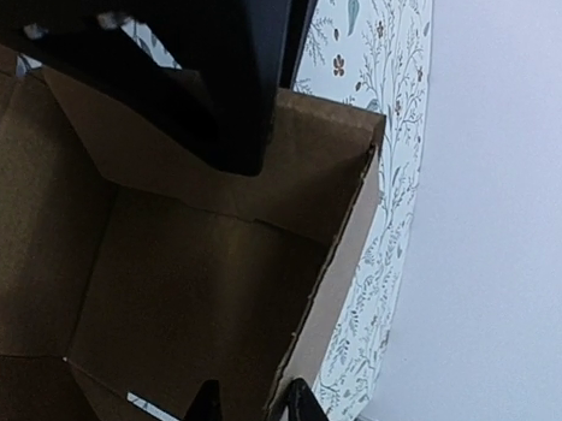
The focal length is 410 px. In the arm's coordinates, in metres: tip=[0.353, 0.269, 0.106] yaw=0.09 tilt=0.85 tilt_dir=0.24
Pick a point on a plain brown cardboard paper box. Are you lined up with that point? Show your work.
Plain brown cardboard paper box: pixel (63, 284)
Where the gripper would land, going straight down: (72, 269)
Error right in the image ≈ -0.006 m
Error up in the image ≈ -0.006 m
Image right, in the arm's axes = (cos(yaw), sin(yaw)) = (cos(0.09), sin(0.09)) = (0.996, 0.090)
Image up, in the arm's axes = (-sin(yaw), cos(yaw)) = (-0.090, 0.996)
Move = error right * image right + error up * image up = -0.006 * (0.996, 0.090) + (-0.006) * (-0.090, 0.996) = (-0.005, -0.007) m
Goal = tip + move = (0.353, 0.269) + (-0.005, -0.007) = (0.348, 0.262) m
Distance to move = sqrt((-0.005)^2 + (-0.007)^2) = 0.009 m
Lined up (within 0.02 m)? 0.009 < 0.02, so yes
